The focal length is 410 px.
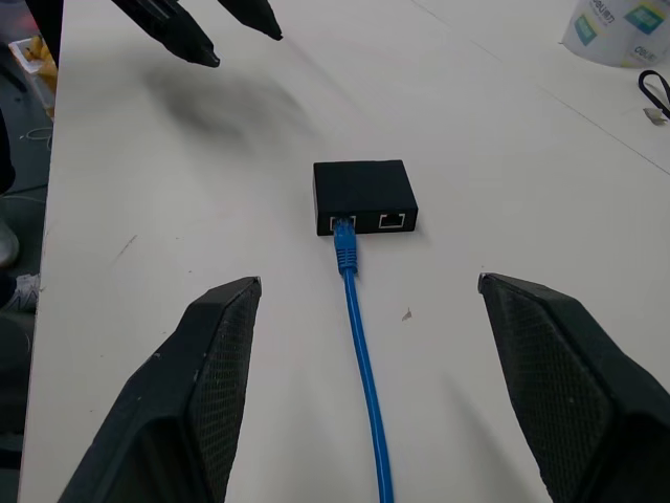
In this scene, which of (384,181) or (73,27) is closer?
(384,181)

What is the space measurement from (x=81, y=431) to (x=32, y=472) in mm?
20

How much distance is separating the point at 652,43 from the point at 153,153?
44.4cm

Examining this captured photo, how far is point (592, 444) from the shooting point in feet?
0.202

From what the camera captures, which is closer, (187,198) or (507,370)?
(507,370)

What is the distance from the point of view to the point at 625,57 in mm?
386

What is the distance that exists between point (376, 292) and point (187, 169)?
15.5 centimetres

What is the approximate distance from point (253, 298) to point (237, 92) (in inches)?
11.20

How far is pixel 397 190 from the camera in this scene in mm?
235

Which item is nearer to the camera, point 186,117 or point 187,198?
point 187,198

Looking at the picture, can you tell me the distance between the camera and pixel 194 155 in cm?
28.6

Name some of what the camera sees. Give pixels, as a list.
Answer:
- blue Ethernet cable (361, 347)

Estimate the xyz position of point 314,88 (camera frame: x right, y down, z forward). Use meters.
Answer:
(-0.013, -0.137, 0.349)

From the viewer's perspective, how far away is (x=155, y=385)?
6.2 cm

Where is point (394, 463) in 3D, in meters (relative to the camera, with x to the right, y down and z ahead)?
(0.025, 0.082, 0.157)

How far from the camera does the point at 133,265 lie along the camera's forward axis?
223 millimetres

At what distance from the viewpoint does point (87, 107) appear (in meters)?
0.329

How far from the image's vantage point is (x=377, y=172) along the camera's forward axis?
24.5 centimetres
